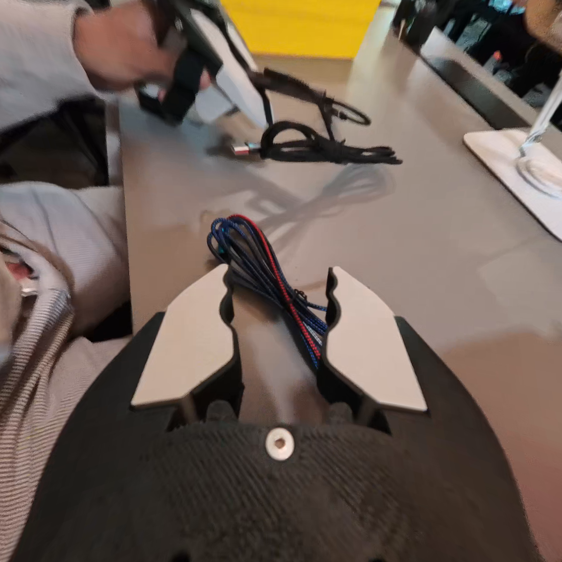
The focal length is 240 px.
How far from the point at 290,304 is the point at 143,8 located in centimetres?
27.6

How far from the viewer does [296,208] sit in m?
0.250

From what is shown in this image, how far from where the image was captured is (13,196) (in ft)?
0.948

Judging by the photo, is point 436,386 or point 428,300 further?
point 428,300

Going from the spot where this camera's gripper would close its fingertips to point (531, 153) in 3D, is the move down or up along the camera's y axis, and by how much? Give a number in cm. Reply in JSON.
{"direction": "up", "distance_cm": 20.2}

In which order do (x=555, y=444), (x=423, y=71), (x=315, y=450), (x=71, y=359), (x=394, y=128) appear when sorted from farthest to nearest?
(x=423, y=71) > (x=394, y=128) > (x=71, y=359) > (x=555, y=444) > (x=315, y=450)

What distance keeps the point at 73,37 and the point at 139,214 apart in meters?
0.157

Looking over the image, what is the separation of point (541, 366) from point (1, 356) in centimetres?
46.1

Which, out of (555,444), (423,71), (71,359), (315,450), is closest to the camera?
(315,450)

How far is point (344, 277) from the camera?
11.6 cm

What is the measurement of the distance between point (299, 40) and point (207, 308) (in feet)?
1.665

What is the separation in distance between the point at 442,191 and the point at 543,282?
15.1 cm

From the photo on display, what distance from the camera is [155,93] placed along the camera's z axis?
0.829ft

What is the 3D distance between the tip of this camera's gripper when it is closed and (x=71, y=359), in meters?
0.259

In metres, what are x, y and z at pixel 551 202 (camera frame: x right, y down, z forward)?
(0.386, -0.111, 0.336)

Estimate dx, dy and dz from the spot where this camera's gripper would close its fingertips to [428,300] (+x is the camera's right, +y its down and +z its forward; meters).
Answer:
(0.142, 0.026, 0.080)

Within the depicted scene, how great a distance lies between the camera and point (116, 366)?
71mm

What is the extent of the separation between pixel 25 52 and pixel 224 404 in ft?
1.075

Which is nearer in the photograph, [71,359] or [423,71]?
[71,359]

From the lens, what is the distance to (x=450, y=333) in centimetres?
21.3

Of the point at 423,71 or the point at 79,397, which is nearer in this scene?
the point at 79,397

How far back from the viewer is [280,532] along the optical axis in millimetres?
39

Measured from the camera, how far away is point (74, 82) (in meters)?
0.217

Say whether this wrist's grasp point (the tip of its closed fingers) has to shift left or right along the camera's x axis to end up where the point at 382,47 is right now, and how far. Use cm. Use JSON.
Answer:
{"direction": "right", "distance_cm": 21.9}

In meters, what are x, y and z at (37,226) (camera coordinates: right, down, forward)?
(-0.290, -0.065, 0.280)

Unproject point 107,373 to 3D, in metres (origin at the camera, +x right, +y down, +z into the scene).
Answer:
(-0.050, 0.027, 0.068)

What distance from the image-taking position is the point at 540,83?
4.563 feet
